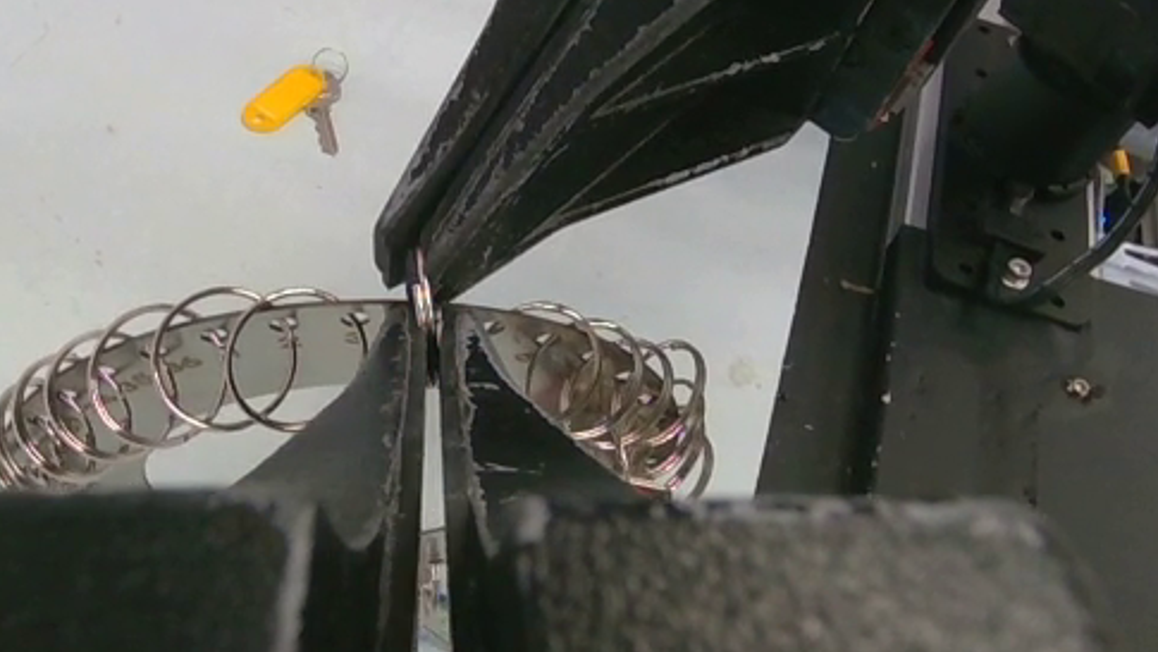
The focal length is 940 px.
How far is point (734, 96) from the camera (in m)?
0.164
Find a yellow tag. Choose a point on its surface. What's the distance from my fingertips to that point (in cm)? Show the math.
Where the fingertips would meet: at (433, 326), depth ≈ 14.9 cm
Yellow tag: at (302, 87), depth ≈ 46.3 cm
Forward = object depth − fingertip depth = 46.3 − 14.9 = 31.4 cm
Right of the fingertips ≈ -6.9 cm
Down from the fingertips ≈ -8.1 cm
Straight-line distance = √(forward² + right² + down²) = √(31.4² + (-6.9)² + (-8.1)²) = 33.2 cm
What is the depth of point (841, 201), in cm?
45.9
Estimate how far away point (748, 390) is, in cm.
38.4
